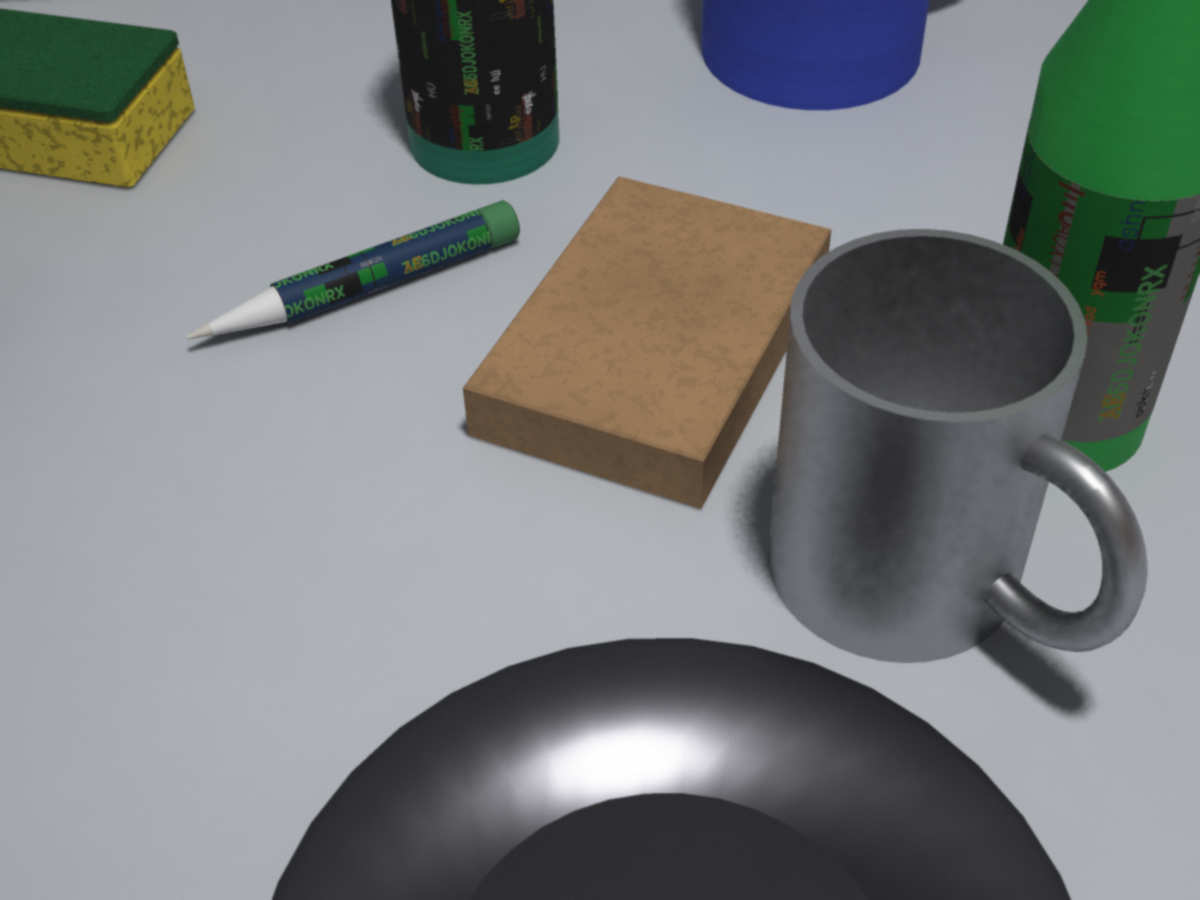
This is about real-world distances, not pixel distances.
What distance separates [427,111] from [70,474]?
7.20 inches

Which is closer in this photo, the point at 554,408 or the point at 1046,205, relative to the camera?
the point at 1046,205

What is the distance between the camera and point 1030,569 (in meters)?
0.429

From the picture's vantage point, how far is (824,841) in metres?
0.366

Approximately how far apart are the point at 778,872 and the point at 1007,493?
10.6 cm

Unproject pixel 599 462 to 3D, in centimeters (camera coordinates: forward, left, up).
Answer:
(45.2, 0.0, -0.4)

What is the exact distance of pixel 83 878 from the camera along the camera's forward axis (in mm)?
368

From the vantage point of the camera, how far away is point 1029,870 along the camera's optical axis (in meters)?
0.350

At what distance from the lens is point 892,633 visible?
15.71 inches

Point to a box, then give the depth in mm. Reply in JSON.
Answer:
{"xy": [647, 340], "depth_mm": 467}

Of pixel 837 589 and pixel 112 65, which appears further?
pixel 112 65

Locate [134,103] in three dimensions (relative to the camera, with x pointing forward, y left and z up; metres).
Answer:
(0.554, 0.170, 0.127)

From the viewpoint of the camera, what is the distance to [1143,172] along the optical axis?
375 mm

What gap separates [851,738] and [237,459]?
207 millimetres

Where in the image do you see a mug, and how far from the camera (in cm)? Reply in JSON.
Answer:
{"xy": [934, 489], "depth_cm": 35.8}

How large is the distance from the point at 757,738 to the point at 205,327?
0.763ft

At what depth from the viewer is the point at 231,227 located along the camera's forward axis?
547 millimetres

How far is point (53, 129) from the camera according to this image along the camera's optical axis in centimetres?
55.1

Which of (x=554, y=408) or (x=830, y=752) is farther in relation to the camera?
(x=554, y=408)
